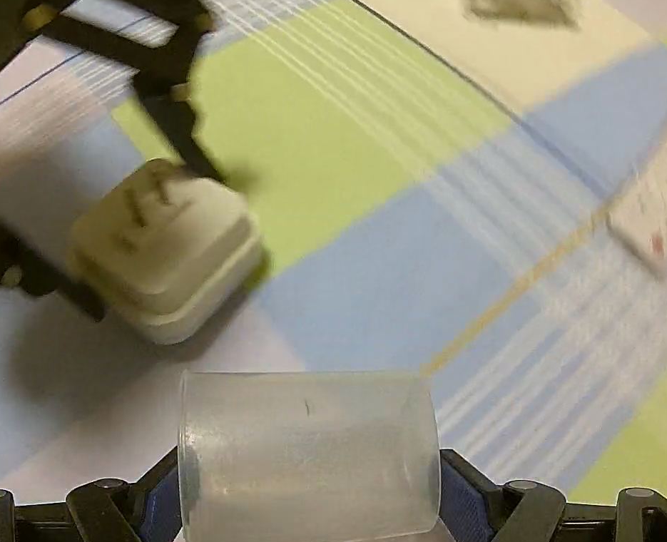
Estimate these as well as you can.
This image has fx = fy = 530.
Would the cup at (310, 463) be more than 9 centimeters from the camera in this shot? (Y/N) Y.
Give the depth of the spot at (628, 396) relative to the camera. Report lengths in centimetres. A rough figure will do. Number only. 19
What is the distance between the cup at (310, 463) and the spot at (608, 264), measured point to point (centimetres)? A rough figure will do. Number only. 17
How far away does the spot at (349, 369) sit from the point where this was shot (centimetres)? A rough figure will do. Number only. 19
Is the camera closer to the spot at (127, 198) than to the spot at (447, 101)? (Y/N) Y.
If I drew a straight line from the spot at (148, 343) to the spot at (628, 396), how long would it be (centimetres)? A rough figure will do. Number only. 19
Depth estimate for the spot at (361, 112), please. Report lengths in centimetres. A rough figure will do. Number only. 25
